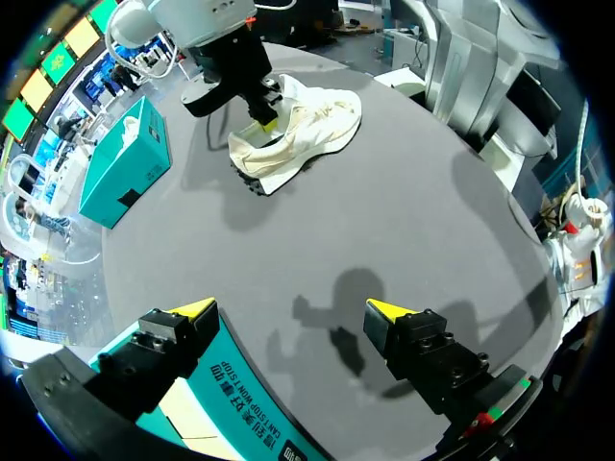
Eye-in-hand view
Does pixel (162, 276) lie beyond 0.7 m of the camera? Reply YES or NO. NO.
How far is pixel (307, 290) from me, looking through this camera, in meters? 0.286 m.
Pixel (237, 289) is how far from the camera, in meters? 0.304 m.
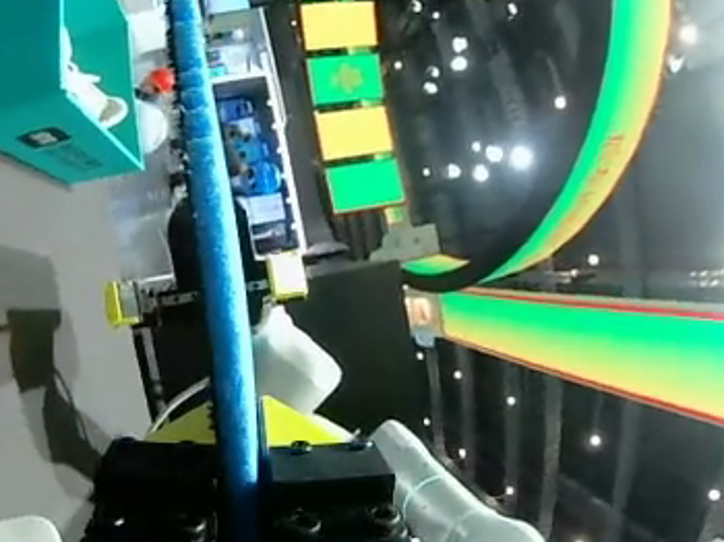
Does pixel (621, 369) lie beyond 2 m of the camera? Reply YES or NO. YES.
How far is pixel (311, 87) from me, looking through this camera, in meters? 6.596 m.
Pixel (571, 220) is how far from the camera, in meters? 4.524 m.
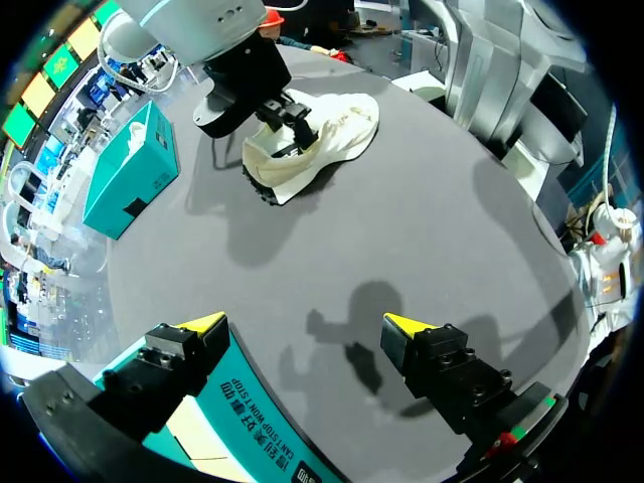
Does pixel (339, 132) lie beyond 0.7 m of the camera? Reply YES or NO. NO.
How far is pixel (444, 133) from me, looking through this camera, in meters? 0.350 m.
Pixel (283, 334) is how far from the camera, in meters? 0.280 m.
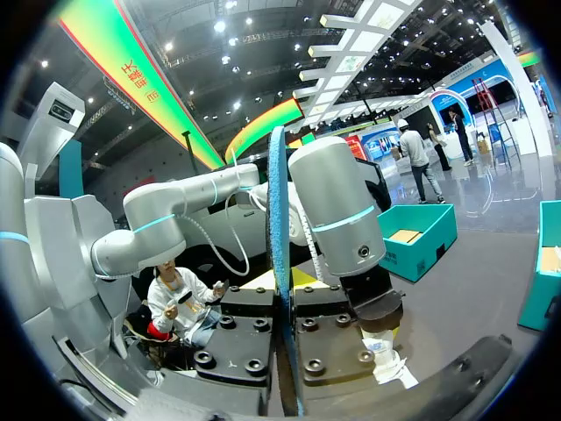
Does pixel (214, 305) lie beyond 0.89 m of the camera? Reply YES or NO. YES.
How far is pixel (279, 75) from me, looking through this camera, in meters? 5.482 m.
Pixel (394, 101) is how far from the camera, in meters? 6.802 m.
